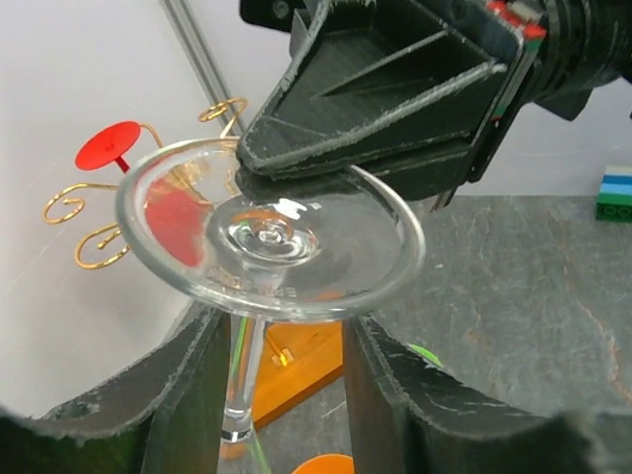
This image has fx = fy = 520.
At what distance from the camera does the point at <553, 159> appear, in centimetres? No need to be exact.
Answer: 76
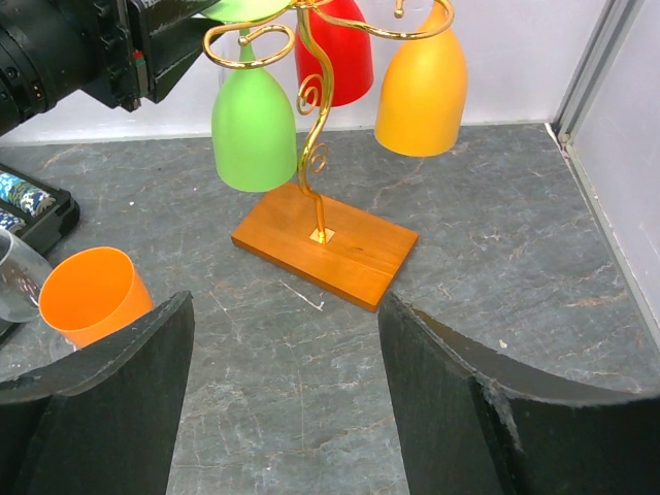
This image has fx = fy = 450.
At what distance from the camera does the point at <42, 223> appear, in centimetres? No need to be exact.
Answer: 56
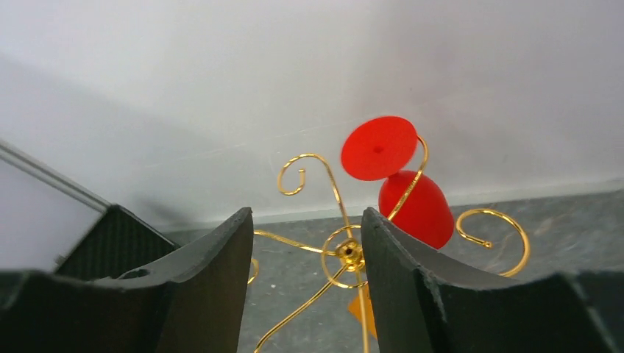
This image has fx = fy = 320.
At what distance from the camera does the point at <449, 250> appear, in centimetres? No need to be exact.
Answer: 55
